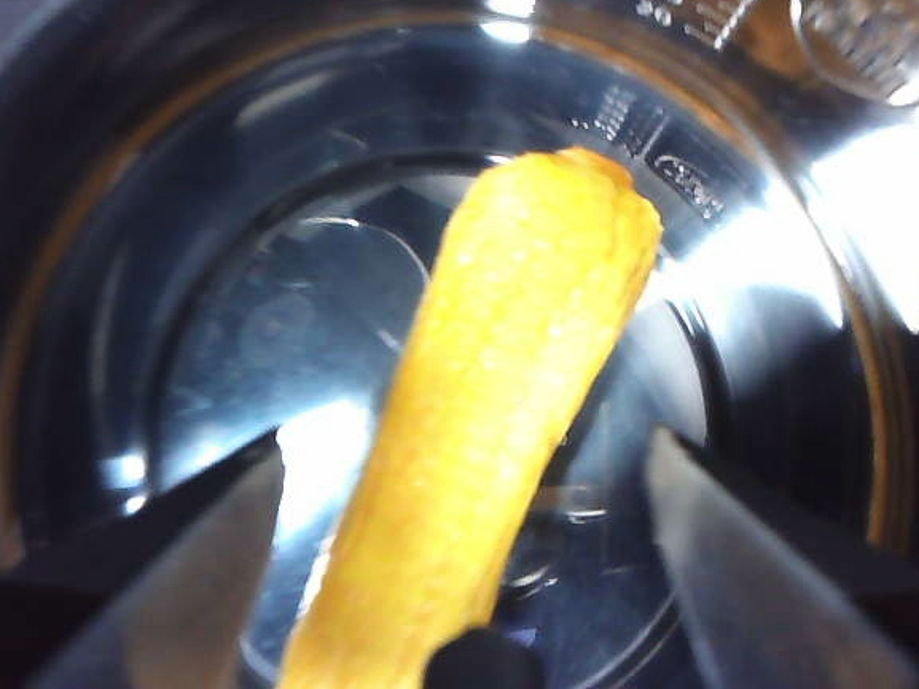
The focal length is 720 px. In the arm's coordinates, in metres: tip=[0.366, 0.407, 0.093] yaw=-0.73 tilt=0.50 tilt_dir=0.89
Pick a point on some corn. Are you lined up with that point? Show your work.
Corn: pixel (483, 433)
Where the gripper would land: (471, 443)
Offset right in the image: about 0.002 m
Offset up in the image: about 0.002 m
Image right, in the arm's axes = (cos(yaw), sin(yaw)) = (cos(-0.73), sin(-0.73)) = (0.745, -0.667)
Image up, in the arm's axes = (-sin(yaw), cos(yaw)) = (0.667, 0.745)
Move = offset right * image right + offset up * image up = 0.002 * (0.745, -0.667) + 0.002 * (0.667, 0.745) = (0.003, 0.000) m
New position = tip + move = (0.366, 0.407) + (0.003, 0.000) = (0.369, 0.407) m
Length of the move = sqrt(0.003^2 + 0.000^2) = 0.003 m
Lined up (within 0.02 m)? 0.003 < 0.02, so yes
